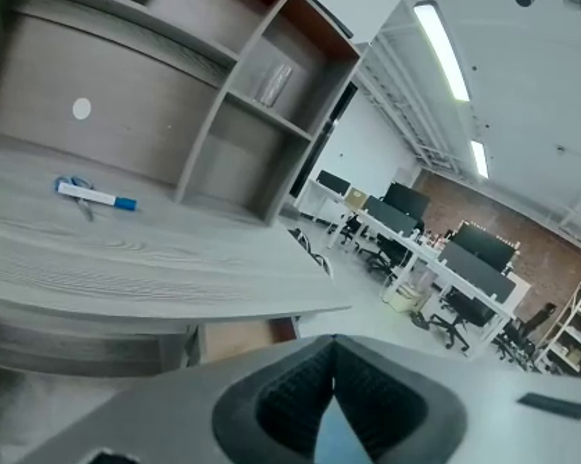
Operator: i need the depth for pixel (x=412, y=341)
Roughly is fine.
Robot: 1.6 m
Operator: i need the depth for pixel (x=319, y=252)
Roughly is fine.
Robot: 2.8 m
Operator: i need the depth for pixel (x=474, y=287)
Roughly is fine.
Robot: 1.4 m
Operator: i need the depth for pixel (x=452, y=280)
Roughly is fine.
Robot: 1.6 m
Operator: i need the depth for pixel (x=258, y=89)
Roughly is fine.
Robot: 0.5 m
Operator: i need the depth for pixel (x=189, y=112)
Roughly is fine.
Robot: 0.5 m
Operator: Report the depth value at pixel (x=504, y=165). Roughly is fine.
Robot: 2.5 m
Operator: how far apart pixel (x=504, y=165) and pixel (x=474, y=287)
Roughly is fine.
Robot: 2.9 m
